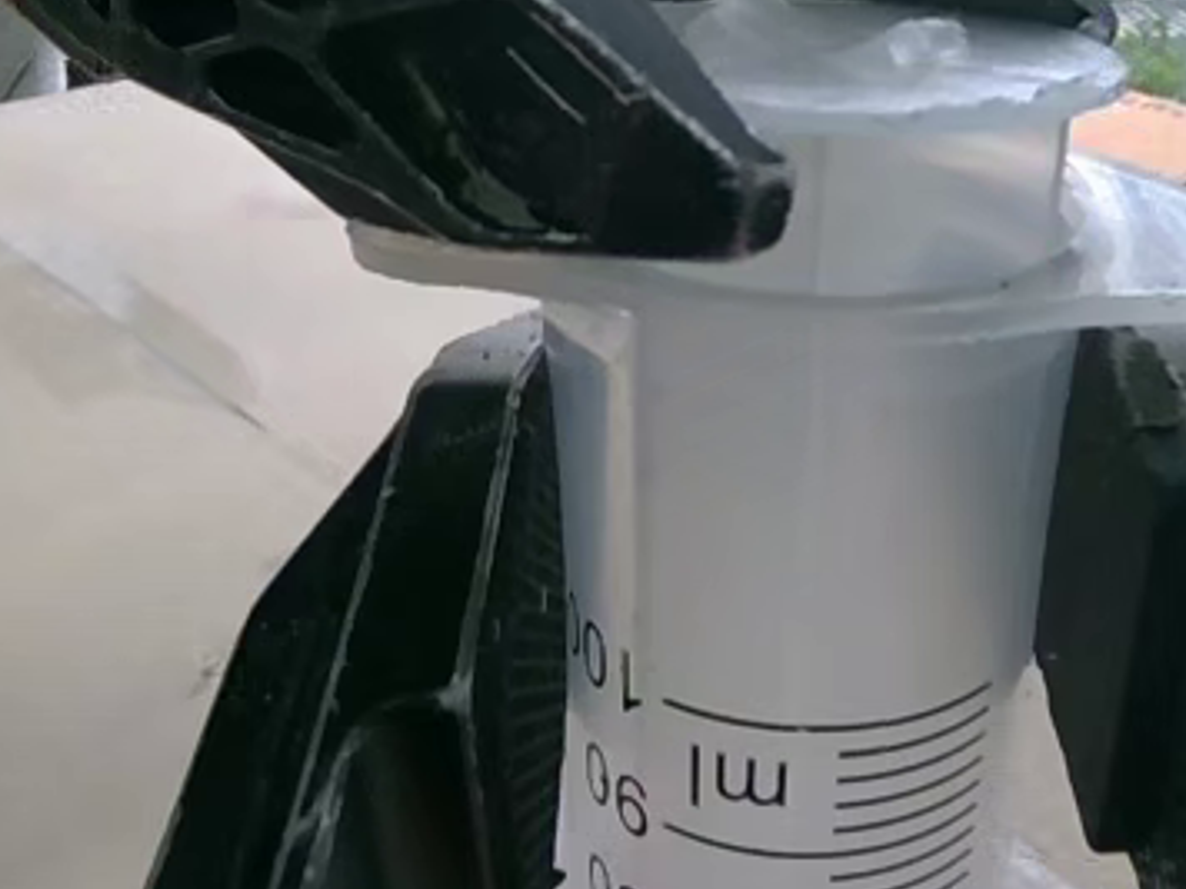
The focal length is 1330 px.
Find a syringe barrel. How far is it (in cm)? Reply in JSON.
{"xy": [801, 481], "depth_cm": 7.8}
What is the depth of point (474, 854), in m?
0.06
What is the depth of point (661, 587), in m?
0.08
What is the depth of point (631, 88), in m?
0.07
